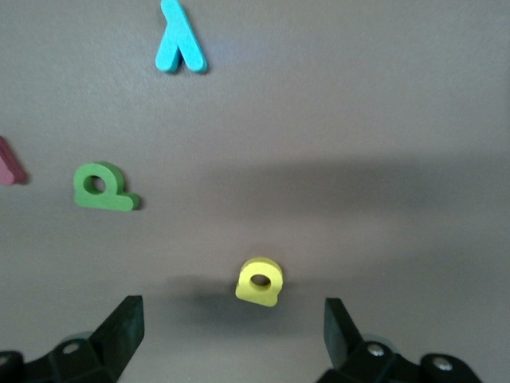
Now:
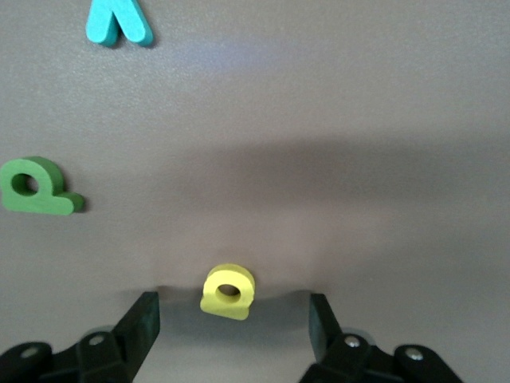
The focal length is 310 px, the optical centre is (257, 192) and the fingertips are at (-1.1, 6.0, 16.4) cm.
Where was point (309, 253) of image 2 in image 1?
[330, 250]
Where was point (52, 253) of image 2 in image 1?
[109, 244]
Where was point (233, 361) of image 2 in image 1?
[261, 344]
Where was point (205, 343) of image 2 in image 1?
[237, 327]
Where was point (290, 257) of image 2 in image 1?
[314, 252]
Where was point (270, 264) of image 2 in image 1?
[296, 258]
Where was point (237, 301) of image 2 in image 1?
[267, 289]
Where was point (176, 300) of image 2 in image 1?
[214, 288]
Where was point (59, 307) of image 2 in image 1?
[111, 292]
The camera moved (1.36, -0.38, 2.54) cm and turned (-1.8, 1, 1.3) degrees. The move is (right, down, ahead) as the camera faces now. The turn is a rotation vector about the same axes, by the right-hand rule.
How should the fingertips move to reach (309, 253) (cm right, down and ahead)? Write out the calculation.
Match in image 1: (330, 250)
Lens distortion: small
Corrected for the turn = (330, 250) rotated by (1.8, -1, -1.3) degrees = (325, 238)
Parallax in x = 325 - 309 = 16 px
Pixels from centre = 325 - 257 = 68 px
Depth = (focal length × move right - pixels from centre × move ahead) / parallax = (310 × 1.36 - 68 × 2.54) / 16 = (421.6 - 172.72) / 16 = 248.88 / 16 = 15.6 cm
Right of the camera = (x - centre x) × depth / focal length = (309 - 257) × 15.6 / 310 = 2.6 cm
Down from the camera = (y - centre y) × depth / focal length = (253 - 192) × 15.6 / 310 = 3.1 cm
From the fingertips = (right, down, depth) - fingertips = (2.6, 3.1, 15.6) - (-1.1, 6.0, 16.4) = (3.7, -2.9, -0.8) cm
Between the fingers? no
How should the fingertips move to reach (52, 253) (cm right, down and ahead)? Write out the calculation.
Match in image 1: (109, 244)
Lens distortion: small
Corrected for the turn = (109, 244) rotated by (1.8, -1, -1.3) degrees = (104, 238)
Parallax in x = 104 - 52 = 52 px
Pixels from centre = 104 - 257 = -153 px
Depth = (focal length × move right - pixels from centre × move ahead) / parallax = (310 × 1.36 - (-153) × 2.54) / 52 = (421.6 - (-388.62)) / 52 = 810.22 / 52 = 15.6 cm
Right of the camera ≈ -10.5 cm
Down from the camera ≈ 3.1 cm
From the fingertips = (right, down, depth) - fingertips = (-10.5, 3.1, 15.6) - (-1.1, 6.0, 16.4) = (-9.4, -2.9, -0.8) cm
Between the fingers? no
